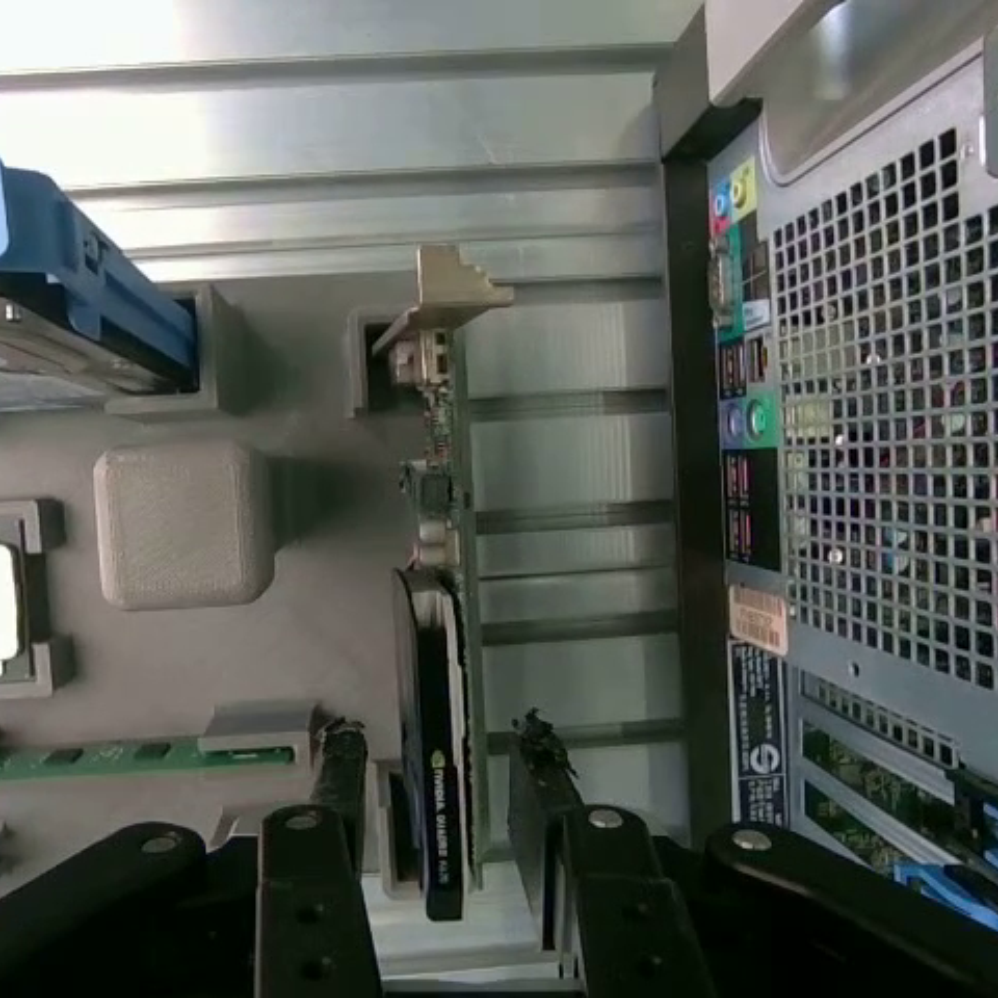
Q1. Find the distance between the grey block @ (186, 529) and the barcode sticker @ (759, 614). [mm]
A1. 186 millimetres.

Q2. the grey block @ (186, 529), width
[mm]
A2. 29 millimetres.

